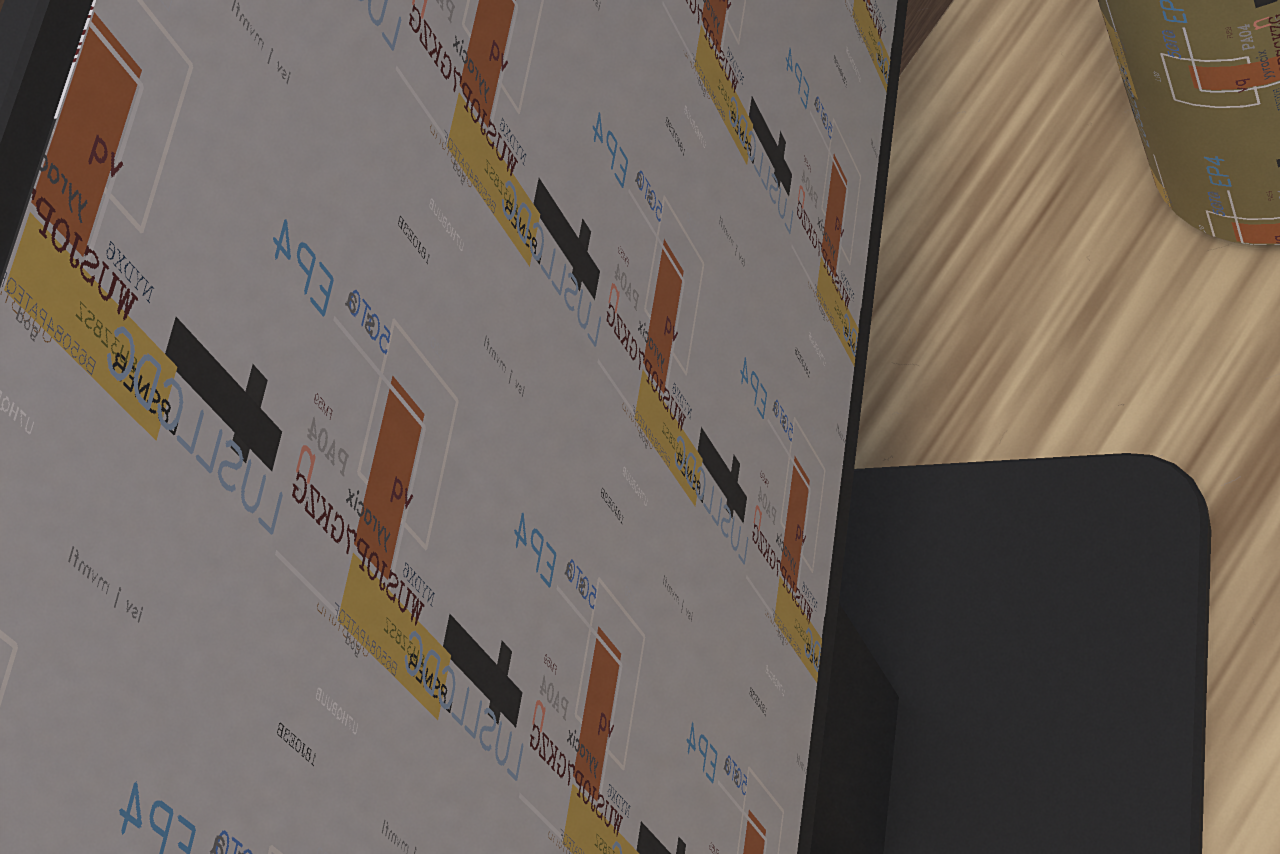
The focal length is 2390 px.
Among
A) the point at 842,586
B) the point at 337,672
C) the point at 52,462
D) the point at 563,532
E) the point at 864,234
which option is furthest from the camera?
the point at 842,586

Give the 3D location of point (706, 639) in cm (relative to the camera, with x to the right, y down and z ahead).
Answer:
(1.5, 4.9, 54.8)

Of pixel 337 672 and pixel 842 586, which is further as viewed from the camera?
pixel 842 586

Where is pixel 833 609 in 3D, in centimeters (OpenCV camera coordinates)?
(5.2, 4.9, 63.9)

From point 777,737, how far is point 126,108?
0.964ft

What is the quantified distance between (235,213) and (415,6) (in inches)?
3.07

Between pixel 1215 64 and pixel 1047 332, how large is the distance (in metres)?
0.12

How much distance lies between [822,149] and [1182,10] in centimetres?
11.5

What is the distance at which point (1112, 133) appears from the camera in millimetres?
819

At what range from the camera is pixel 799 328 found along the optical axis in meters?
0.62

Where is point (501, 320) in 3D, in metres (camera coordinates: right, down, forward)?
(-0.026, -0.020, 0.457)

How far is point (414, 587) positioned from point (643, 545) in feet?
0.35

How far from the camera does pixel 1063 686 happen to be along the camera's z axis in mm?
707

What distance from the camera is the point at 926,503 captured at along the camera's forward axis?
756 mm

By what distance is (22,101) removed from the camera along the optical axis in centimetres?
32.3

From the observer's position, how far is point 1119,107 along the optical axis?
82.3 cm

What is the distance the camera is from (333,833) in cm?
38.6

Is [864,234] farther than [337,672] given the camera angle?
Yes

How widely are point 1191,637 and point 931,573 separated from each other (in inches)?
3.32

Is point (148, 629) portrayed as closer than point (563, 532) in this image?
Yes

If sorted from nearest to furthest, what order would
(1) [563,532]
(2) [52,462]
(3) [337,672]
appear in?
(2) [52,462] → (3) [337,672] → (1) [563,532]

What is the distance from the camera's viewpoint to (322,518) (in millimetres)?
389

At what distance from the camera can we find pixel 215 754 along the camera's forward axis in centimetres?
35.6
